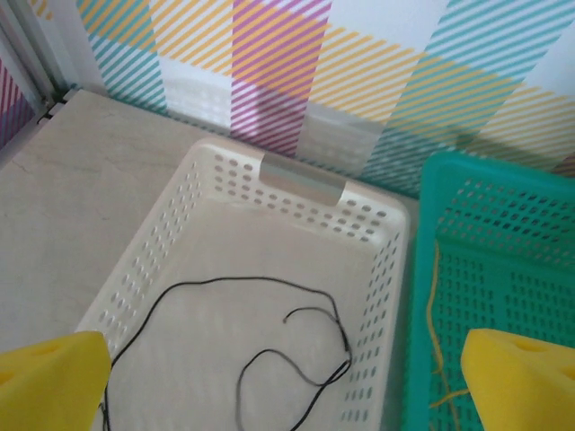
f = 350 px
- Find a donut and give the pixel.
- Not in the image.
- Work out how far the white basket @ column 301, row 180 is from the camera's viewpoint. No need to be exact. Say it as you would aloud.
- Thirty-three centimetres.
